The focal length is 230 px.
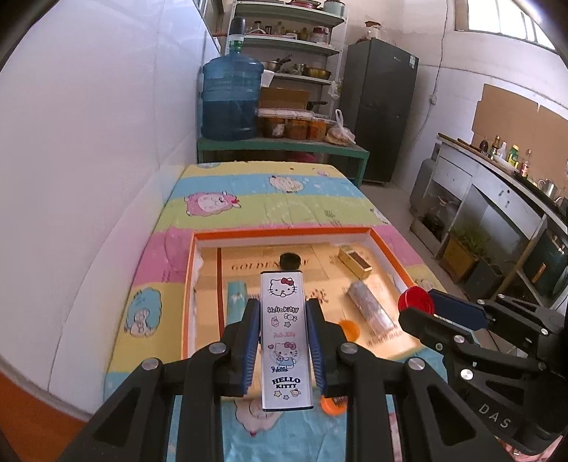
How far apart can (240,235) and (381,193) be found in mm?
2002

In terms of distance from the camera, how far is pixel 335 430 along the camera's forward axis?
14.4 centimetres

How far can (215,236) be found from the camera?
1.058 feet

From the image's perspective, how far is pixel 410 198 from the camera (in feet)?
5.625

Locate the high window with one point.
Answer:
(506,18)

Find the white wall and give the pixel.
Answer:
(104,137)

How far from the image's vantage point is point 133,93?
0.794 ft

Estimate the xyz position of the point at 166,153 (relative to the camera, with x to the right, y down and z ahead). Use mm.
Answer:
(-278, -188, 461)

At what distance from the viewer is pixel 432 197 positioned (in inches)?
51.60

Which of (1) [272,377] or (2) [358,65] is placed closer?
(1) [272,377]

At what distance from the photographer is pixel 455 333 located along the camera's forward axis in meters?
0.090

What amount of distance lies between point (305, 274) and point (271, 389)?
222 mm

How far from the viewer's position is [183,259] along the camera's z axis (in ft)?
1.013

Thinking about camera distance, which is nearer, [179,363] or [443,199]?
[179,363]

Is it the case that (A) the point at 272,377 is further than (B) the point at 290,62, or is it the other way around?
(B) the point at 290,62

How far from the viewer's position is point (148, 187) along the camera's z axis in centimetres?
35.9

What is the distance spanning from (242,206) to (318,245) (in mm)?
183

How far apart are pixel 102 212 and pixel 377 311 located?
0.358m

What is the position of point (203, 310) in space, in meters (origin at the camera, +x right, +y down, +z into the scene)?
(-0.096, 0.093, 0.241)
